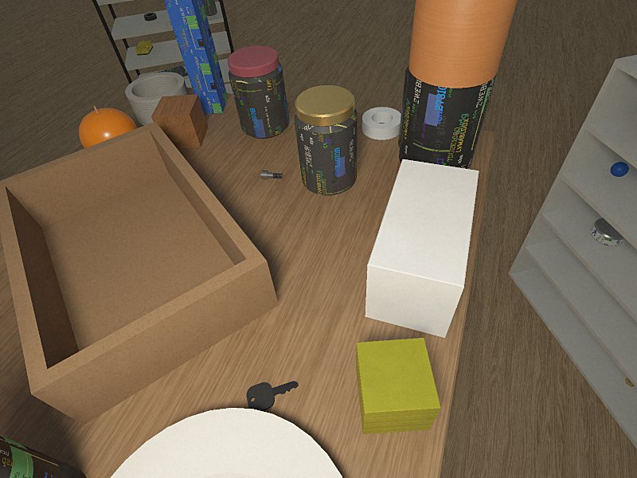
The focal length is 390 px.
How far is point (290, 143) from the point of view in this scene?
59.9 centimetres

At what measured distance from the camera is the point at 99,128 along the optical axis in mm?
542

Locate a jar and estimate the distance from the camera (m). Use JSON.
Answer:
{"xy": [326, 139], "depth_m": 0.443}

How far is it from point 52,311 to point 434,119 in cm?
42.4

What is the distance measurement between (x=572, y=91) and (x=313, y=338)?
254.5 cm

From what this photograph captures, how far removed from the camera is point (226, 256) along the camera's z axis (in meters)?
0.454

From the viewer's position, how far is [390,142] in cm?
58.4

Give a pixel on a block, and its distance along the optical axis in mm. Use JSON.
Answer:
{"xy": [181, 120], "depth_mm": 572}

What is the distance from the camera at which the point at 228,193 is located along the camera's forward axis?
53.1 cm

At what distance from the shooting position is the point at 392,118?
0.598 m

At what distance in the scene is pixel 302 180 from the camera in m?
0.519

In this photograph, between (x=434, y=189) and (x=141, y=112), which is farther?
(x=141, y=112)

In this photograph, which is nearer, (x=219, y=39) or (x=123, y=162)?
(x=123, y=162)

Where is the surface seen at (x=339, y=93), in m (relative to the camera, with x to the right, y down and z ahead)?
(0.024, -0.168, 0.452)

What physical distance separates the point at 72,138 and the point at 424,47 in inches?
97.07

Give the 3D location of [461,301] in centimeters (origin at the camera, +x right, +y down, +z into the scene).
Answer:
(14.5, 6.4, 39.8)

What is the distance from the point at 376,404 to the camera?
0.284 metres

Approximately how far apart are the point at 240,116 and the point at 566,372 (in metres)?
1.224

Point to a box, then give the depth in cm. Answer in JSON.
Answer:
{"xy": [422, 248], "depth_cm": 33.6}

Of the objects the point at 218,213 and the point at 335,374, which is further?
the point at 218,213
